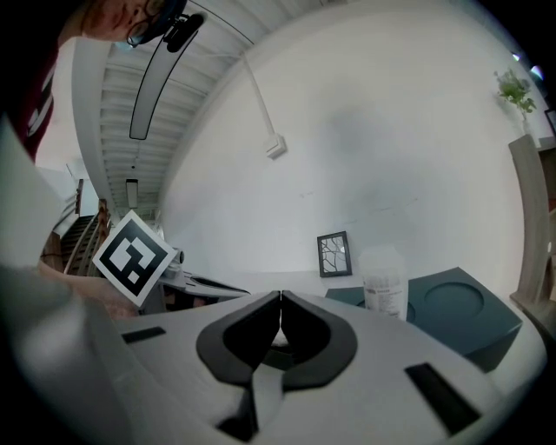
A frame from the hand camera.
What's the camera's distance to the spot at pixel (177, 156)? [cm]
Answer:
138.0 cm from the camera.
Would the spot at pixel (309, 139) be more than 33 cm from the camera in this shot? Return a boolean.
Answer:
True
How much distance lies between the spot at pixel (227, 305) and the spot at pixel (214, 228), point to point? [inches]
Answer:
Roughly 37.8 in in a straight line.
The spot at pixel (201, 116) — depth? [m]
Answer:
I'd estimate 0.985 m.
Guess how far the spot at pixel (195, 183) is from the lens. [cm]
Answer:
Around 104.8 cm.
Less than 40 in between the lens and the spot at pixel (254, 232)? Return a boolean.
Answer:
True
